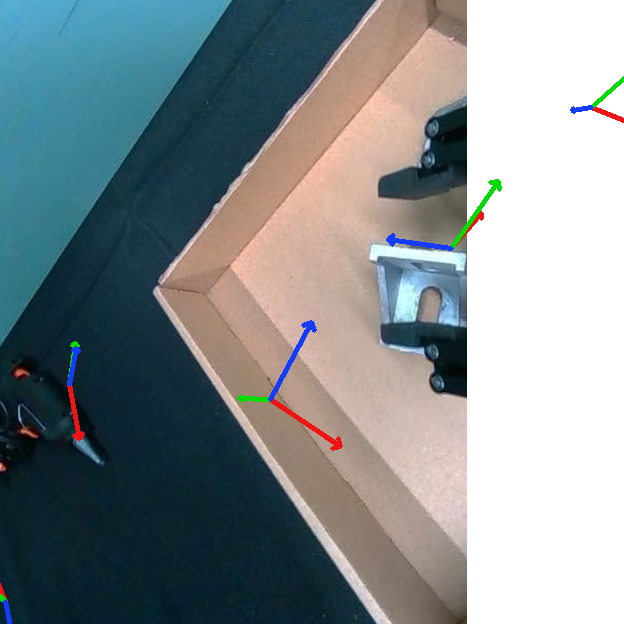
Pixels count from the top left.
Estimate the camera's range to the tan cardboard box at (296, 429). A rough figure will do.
The tan cardboard box at (296, 429) has a depth from the camera of 9 in.
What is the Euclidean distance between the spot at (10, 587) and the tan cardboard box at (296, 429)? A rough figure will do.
The tan cardboard box at (296, 429) lies at a distance from the spot at (10, 587) of about 11 in.
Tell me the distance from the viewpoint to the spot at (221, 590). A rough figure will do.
The spot at (221, 590) lies at roughly 10 in from the camera.
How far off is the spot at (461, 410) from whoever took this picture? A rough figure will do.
In this image, the depth of the spot at (461, 410) is roughly 7 in.
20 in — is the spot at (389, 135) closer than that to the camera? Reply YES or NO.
YES
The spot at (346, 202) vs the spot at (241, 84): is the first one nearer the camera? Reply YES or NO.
YES
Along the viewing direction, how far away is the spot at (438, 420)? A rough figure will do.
The camera is separated from the spot at (438, 420) by 8 in.
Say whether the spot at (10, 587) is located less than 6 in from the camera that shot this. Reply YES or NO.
NO
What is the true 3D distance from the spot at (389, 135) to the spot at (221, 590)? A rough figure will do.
Measured point to point, the spot at (389, 135) and the spot at (221, 590) are 10 in apart.
